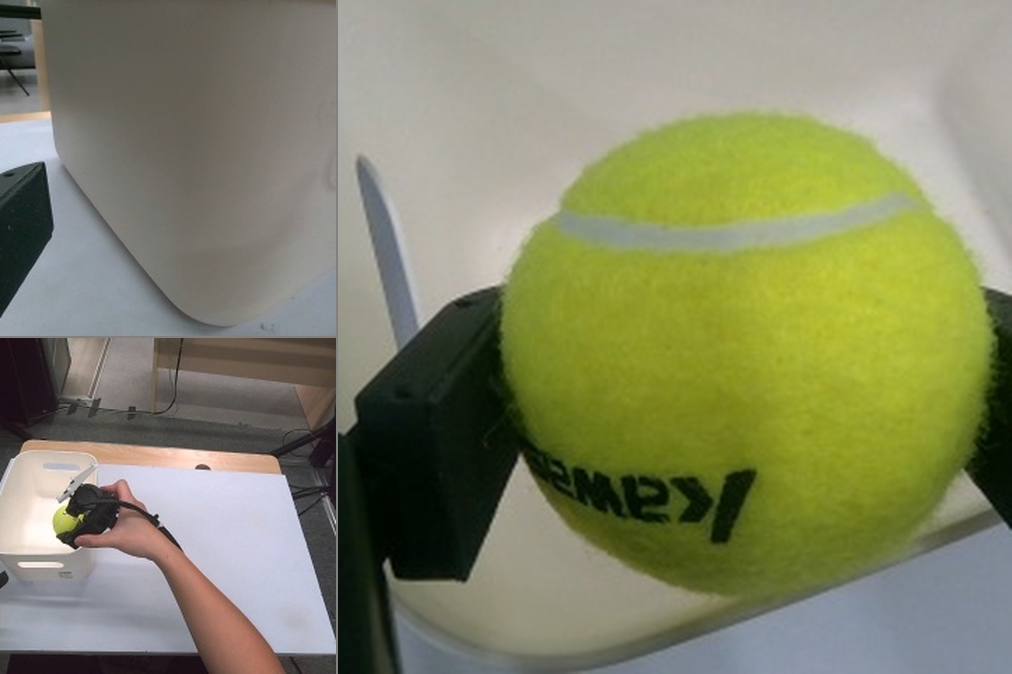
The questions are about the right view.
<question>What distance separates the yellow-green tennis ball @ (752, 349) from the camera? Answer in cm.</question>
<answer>6.5</answer>
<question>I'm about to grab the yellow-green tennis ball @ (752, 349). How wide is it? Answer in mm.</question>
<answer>60</answer>
